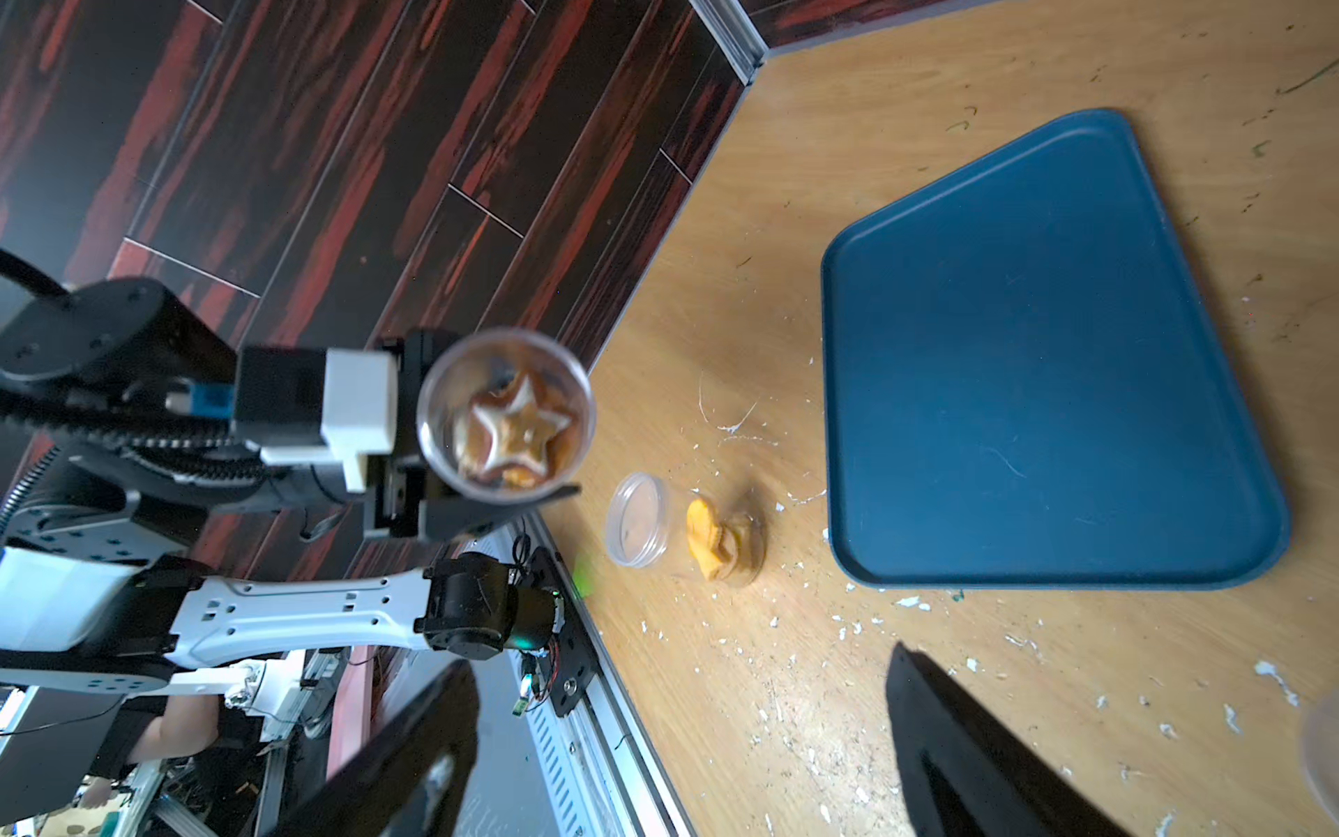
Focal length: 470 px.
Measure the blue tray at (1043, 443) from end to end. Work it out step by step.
True size: about 30.7 cm
Endpoints: (921, 189), (1084, 585)
Size in pixels = sqrt((1084 - 921)^2 + (585 - 189)^2) = 428 px
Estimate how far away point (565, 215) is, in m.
0.698
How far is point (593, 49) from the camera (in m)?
0.640
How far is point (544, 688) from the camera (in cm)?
50.9
